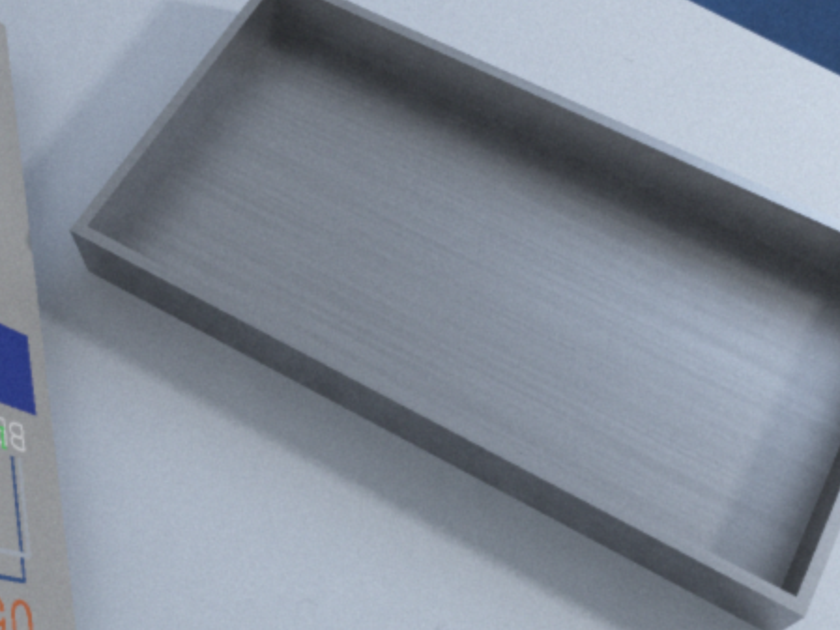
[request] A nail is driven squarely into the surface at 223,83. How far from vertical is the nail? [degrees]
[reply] 89
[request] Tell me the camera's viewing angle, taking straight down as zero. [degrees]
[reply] 26
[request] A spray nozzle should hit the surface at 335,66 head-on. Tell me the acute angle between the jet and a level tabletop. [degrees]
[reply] 90
